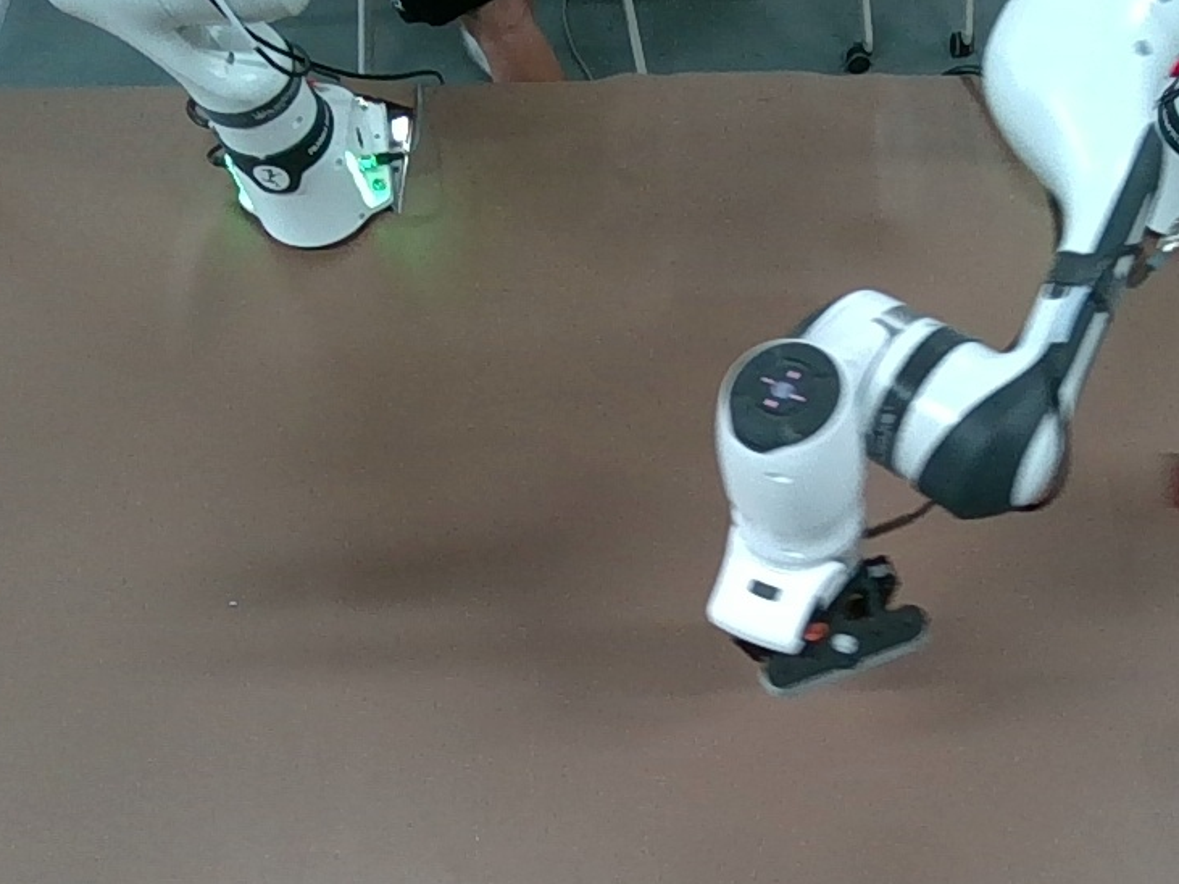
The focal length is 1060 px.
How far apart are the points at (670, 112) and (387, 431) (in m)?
0.543
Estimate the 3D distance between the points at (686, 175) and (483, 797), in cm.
77.8
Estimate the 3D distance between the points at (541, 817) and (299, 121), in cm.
78.9
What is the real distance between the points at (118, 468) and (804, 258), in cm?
81.7
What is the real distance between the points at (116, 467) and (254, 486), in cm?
16.0
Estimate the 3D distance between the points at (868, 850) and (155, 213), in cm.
114.4
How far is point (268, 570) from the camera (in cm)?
114.7
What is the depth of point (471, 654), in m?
1.112
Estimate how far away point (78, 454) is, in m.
1.201
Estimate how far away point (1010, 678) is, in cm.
108.8
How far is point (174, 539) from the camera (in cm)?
116.2
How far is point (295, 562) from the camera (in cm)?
114.9
